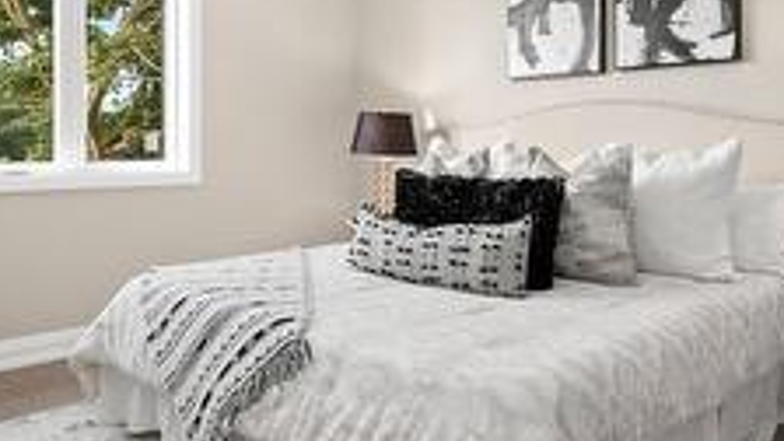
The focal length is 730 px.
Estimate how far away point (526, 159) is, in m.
2.949
